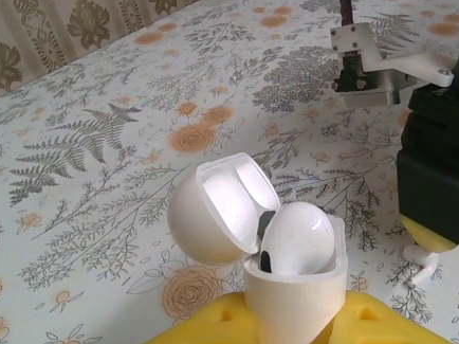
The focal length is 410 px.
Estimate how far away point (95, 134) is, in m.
0.418
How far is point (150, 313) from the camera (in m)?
0.263
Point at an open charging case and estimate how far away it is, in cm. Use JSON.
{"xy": [289, 321], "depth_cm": 7.6}
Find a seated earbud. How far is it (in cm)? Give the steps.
Position in the image: (299, 236)
Opposite edges: (262, 239), (334, 239)
Size in pixels = 334 - 262 = 72 px
Real size: about 1.5 cm
Depth = focal length * real size / size in pixels = 410 * 1.5 / 72 = 8.5 cm
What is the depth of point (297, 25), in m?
0.587
